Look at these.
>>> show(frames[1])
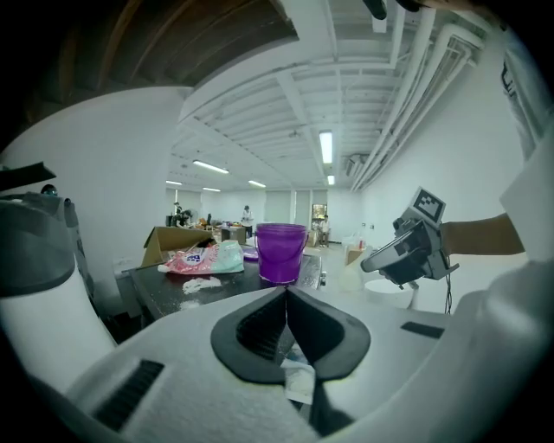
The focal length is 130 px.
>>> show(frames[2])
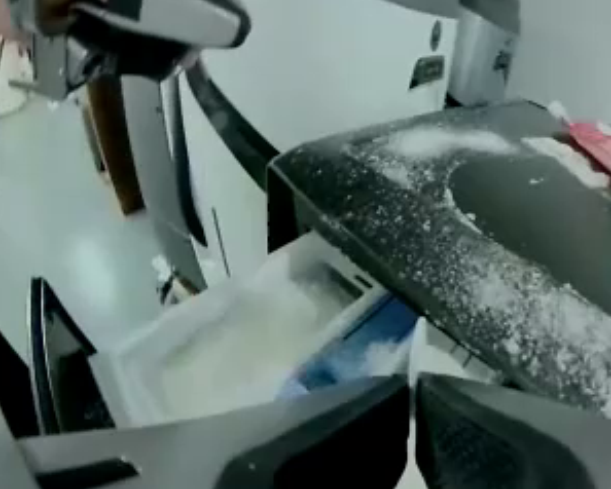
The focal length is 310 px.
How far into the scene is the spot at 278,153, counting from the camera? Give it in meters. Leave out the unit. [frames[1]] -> 3.13
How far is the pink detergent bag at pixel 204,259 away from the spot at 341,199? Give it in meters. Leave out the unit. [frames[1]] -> 5.03
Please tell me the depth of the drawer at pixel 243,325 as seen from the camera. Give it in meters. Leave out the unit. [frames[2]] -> 0.19
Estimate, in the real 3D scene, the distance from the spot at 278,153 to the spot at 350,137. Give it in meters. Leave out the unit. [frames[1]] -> 1.75
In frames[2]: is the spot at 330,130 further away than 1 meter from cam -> No.
